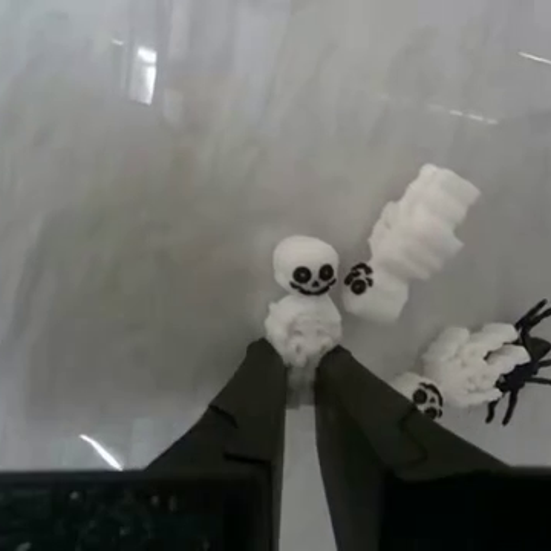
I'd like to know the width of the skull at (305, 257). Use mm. 12
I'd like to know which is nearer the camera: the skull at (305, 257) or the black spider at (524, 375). skull
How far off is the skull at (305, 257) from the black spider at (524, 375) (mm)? 67
